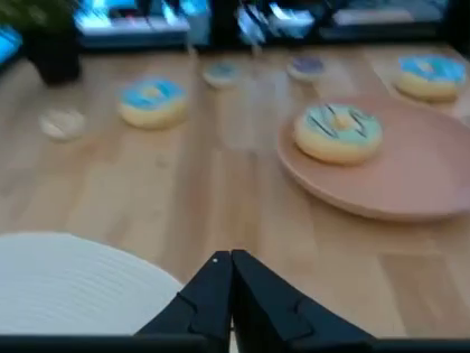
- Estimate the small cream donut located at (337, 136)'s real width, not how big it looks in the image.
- 0.081 m
